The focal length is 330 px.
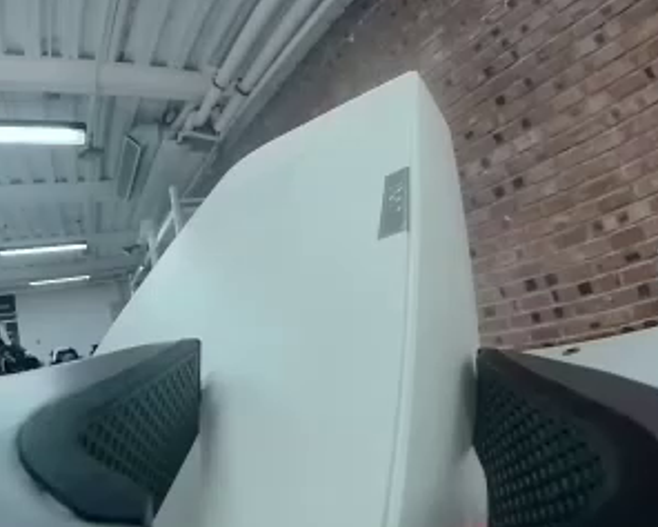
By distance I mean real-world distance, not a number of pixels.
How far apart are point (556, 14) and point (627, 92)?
357mm

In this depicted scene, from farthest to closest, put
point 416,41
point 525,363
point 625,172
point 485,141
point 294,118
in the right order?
point 294,118 > point 416,41 > point 485,141 > point 625,172 > point 525,363

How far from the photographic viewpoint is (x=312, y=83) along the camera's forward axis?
5.891 feet

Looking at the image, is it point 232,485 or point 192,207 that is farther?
point 192,207

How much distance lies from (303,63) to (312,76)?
149 mm

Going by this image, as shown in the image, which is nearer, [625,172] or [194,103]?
[625,172]

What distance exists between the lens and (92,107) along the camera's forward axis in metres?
1.833

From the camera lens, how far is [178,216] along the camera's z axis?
195.8 cm

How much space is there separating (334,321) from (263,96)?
2.444 metres

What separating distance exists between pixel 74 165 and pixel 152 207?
103.7cm

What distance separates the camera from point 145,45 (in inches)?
68.76

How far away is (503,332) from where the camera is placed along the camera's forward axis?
1.220 metres

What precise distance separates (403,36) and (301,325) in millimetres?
1583

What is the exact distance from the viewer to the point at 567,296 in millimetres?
1009

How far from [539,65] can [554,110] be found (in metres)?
0.167

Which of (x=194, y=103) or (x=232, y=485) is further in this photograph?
(x=194, y=103)

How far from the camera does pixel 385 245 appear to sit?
0.098 meters

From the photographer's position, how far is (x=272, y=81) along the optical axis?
6.676 ft

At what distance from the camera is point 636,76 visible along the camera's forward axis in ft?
2.217

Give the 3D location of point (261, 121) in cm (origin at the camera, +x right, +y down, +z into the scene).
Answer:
(-51.3, -104.3, 231.8)

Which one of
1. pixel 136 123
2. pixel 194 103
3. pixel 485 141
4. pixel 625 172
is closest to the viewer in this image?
pixel 625 172

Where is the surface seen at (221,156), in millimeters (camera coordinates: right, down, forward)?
(-1024, -978, 2970)

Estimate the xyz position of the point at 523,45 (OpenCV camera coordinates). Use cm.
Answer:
(68.4, -72.5, 90.4)
